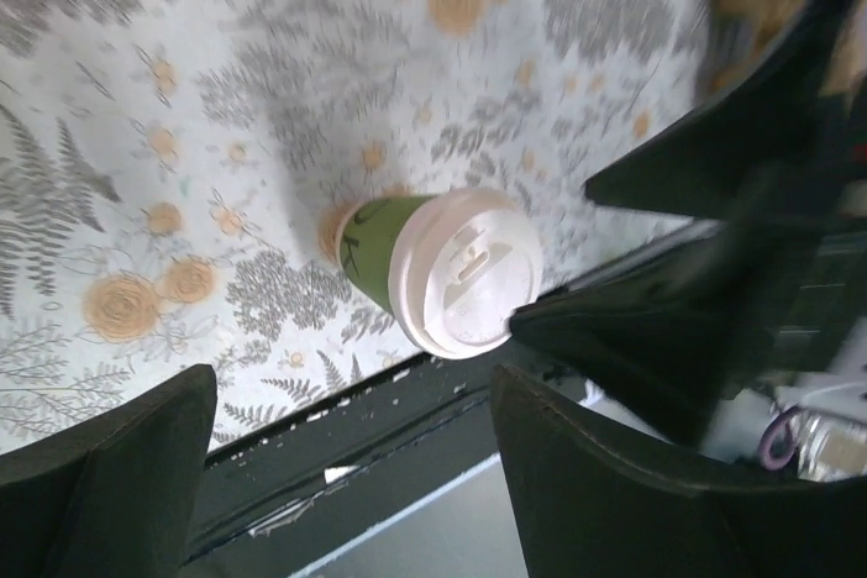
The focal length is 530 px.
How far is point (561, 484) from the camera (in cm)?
9.8
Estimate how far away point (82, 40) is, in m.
0.268
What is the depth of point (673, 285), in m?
0.141
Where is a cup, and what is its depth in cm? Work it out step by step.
Pixel: (439, 252)
Edges: (390, 312), (507, 195)
Size in pixels = sqrt((507 - 390)^2 + (312 - 195)^2) = 165 px
Real size ≈ 8.2 cm
Distance from the camera = focal length * real size / size in pixels = 530 * 8.2 / 165 = 26.3 cm
